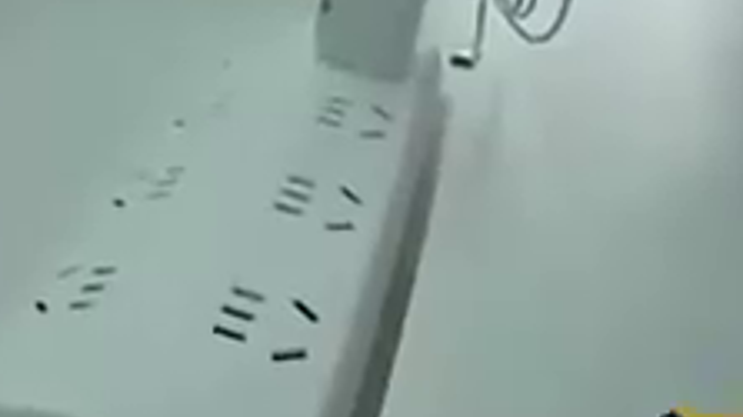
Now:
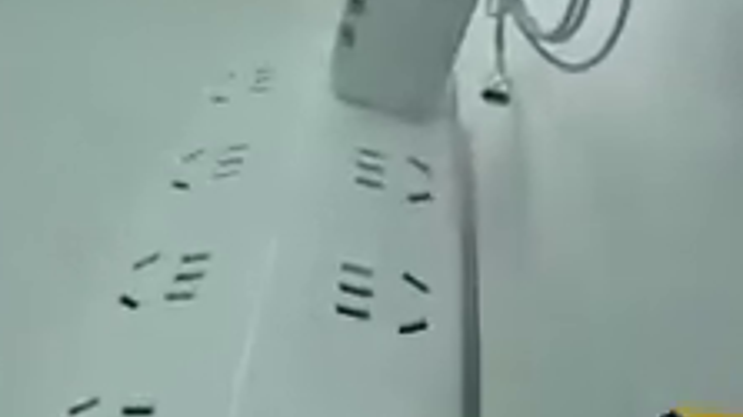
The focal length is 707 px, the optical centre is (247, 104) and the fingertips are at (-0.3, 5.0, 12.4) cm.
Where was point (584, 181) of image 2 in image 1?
[545, 141]
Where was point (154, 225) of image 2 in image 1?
[149, 152]
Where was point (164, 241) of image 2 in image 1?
[154, 162]
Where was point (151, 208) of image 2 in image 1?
[151, 142]
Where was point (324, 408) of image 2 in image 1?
[247, 274]
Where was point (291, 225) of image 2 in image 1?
[255, 149]
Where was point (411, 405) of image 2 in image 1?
[323, 283]
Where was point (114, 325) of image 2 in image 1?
[102, 219]
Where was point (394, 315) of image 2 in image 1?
[324, 215]
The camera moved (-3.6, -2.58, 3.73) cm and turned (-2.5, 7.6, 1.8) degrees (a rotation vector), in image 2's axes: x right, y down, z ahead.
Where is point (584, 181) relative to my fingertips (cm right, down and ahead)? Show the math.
Same point in image 1: (545, 141)
Lens distortion: noticeable, but triangulation still works here
With the camera's turn undone = (545, 141) rotated by (2.5, -7.6, -1.8) degrees = (440, 102)
Parallax in x = 440 - 584 = -144 px
Pixels from centre = 440 - 247 = 193 px
Depth = (focal length · move right - pixels from centre · move ahead) / parallax = (707 · (-3.6) - 193 · 3.73) / (-144) = (-2545.2 - 719.89) / (-144) = -3265.09 / (-144) = 22.7 cm
Right of the camera ≈ 11.8 cm
Down from the camera ≈ 2.7 cm
From the fingertips = (right, down, depth) - fingertips = (11.8, 2.7, 22.7) - (-0.3, 5.0, 12.4) = (12.1, -2.3, 10.3) cm
Would the fingertips close on that exact spot? no
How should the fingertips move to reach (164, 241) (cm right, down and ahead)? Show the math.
Same point in image 1: (154, 162)
Lens distortion: small
With the camera's turn undone = (154, 162) rotated by (2.5, -7.6, -1.8) degrees = (58, 137)
Parallax in x = 58 - 164 = -106 px
Pixels from centre = 58 - 247 = -189 px
Depth = (focal length · move right - pixels from centre · move ahead) / parallax = (707 · (-3.6) - (-189) · 3.73) / (-106) = (-2545.2 - (-704.97)) / (-106) = -1840.23 / (-106) = 17.4 cm
Right of the camera = (x - centre x) · depth / focal length = (164 - 247) · 17.4 / 707 = -2.0 cm
Down from the camera = (y - centre y) · depth / focal length = (241 - 104) · 17.4 / 707 = 3.4 cm
From the fingertips = (right, down, depth) - fingertips = (-2.0, 3.4, 17.4) - (-0.3, 5.0, 12.4) = (-1.7, -1.6, 5.0) cm
Would the fingertips close on that exact spot? no
